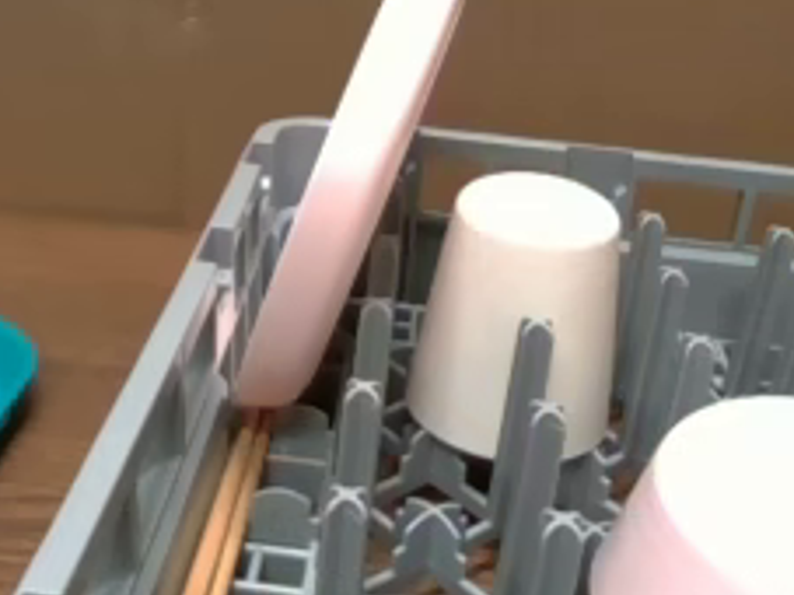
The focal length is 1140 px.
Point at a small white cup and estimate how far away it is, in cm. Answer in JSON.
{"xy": [533, 243], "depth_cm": 37.0}
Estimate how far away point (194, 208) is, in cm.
63.7
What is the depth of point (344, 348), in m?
0.440
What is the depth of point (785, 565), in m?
0.263
